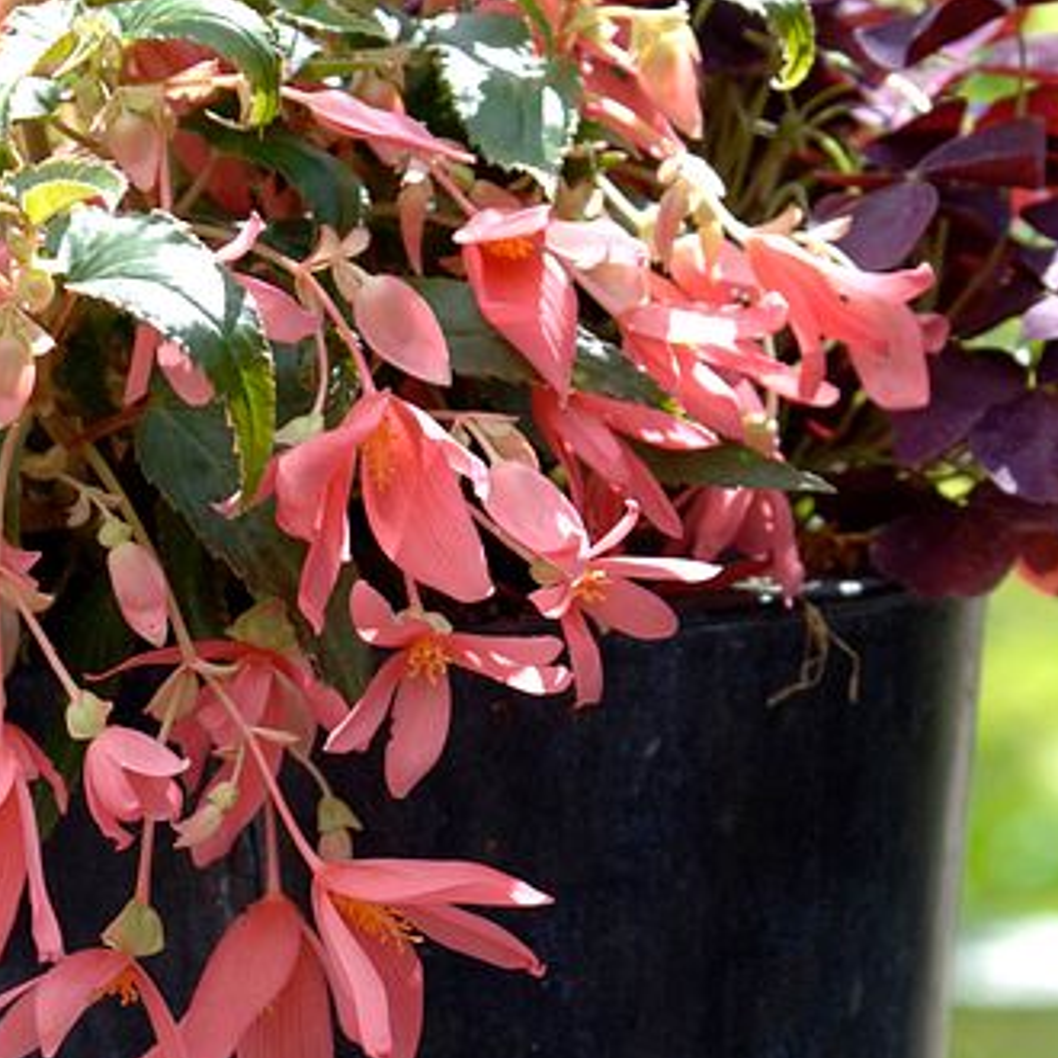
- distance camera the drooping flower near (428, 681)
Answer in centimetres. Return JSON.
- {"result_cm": 96.1}
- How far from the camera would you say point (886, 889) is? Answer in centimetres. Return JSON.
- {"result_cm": 105.6}
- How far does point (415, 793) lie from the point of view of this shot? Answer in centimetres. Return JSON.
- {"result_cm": 101.3}
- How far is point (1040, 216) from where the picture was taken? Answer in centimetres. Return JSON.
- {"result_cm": 104.7}
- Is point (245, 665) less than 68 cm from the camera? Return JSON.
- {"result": false}
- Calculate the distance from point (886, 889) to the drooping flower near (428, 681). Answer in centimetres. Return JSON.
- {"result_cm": 13.5}
